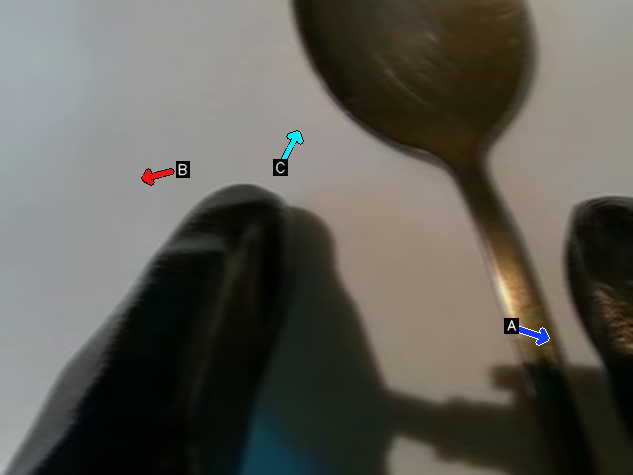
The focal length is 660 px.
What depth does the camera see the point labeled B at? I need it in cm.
11.3 centimeters from the camera.
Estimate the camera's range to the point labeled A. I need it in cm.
Its depth is about 9.7 centimeters.
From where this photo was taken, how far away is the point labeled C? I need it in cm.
Roughly 11.1 centimeters from the viewpoint.
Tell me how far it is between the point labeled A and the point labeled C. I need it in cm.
approx 5.2 centimeters
